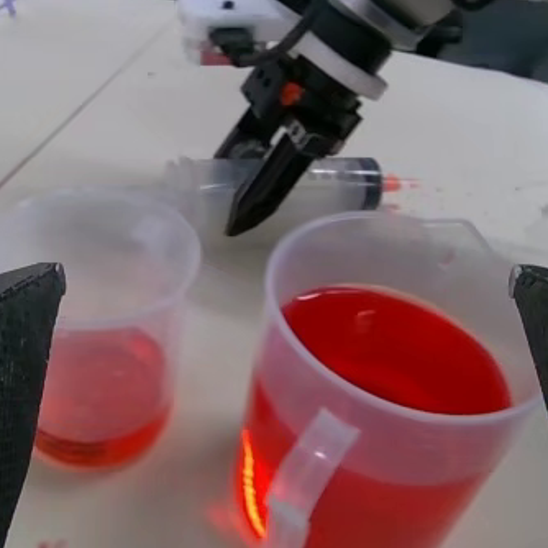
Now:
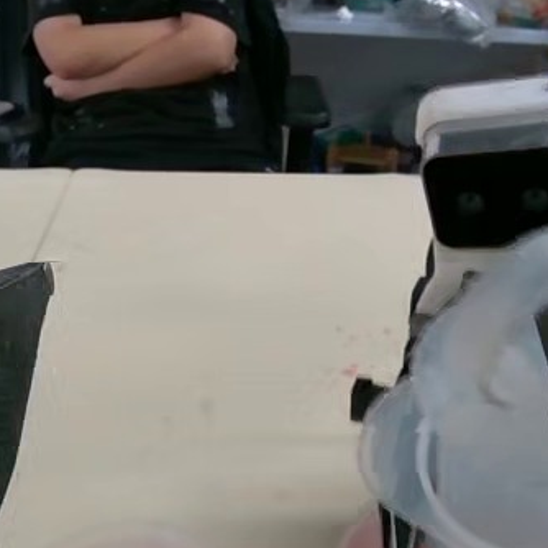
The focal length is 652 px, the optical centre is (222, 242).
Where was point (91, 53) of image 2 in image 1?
out of view
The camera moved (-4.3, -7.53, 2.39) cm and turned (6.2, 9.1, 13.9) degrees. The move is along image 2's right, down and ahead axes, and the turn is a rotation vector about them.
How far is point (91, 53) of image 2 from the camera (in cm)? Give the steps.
Match in image 1: out of view, so can't triangulate
Depth ≈ 107.2 cm
